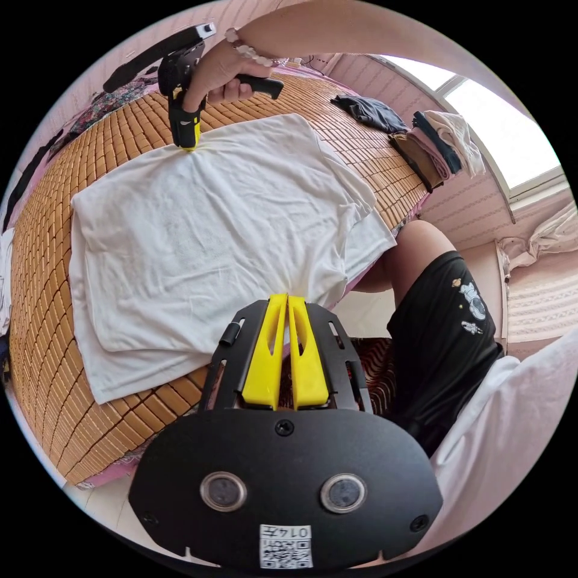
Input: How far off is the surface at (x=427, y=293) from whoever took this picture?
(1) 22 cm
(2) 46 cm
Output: (1) 22 cm
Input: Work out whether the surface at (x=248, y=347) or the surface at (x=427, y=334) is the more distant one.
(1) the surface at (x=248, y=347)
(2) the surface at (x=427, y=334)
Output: (2) the surface at (x=427, y=334)
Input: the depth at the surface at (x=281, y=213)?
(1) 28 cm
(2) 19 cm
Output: (2) 19 cm
